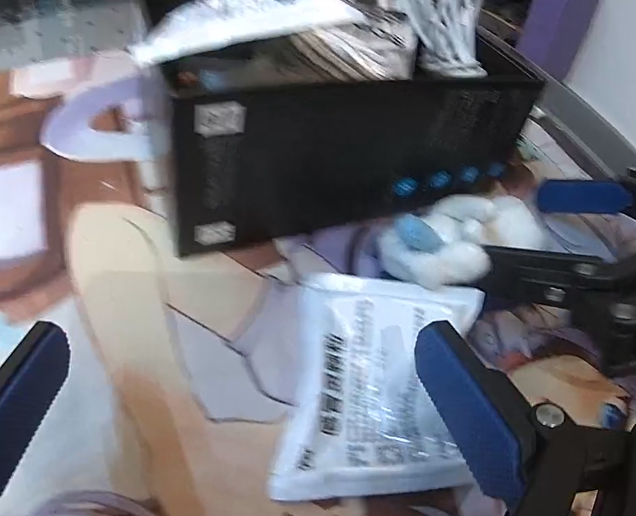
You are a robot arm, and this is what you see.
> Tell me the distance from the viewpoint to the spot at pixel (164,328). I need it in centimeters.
14 cm.
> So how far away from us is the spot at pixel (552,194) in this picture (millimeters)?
221 mm.
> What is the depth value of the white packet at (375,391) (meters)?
0.14 m.
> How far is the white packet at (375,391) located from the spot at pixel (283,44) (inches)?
5 in.
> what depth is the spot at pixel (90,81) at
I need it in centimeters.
23 cm.
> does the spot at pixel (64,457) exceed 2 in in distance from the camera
Yep.
